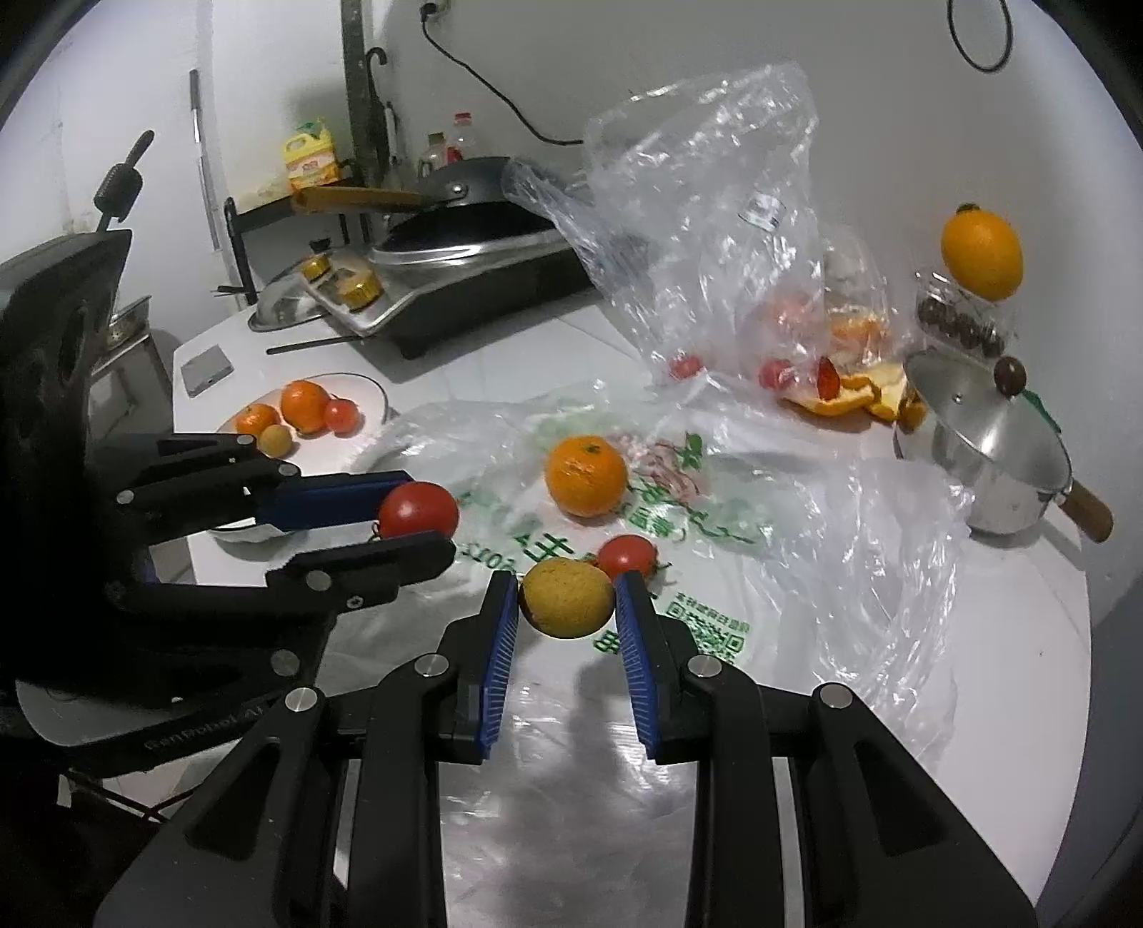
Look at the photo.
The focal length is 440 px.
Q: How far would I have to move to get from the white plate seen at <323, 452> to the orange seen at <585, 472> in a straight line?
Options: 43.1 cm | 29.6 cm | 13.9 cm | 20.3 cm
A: 20.3 cm
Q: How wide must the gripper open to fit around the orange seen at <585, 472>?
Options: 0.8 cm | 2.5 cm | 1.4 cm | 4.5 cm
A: 4.5 cm
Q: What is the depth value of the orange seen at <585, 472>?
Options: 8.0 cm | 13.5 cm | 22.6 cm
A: 22.6 cm
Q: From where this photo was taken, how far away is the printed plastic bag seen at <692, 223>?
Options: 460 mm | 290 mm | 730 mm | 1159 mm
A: 290 mm
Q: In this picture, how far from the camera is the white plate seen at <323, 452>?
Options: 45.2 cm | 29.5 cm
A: 29.5 cm
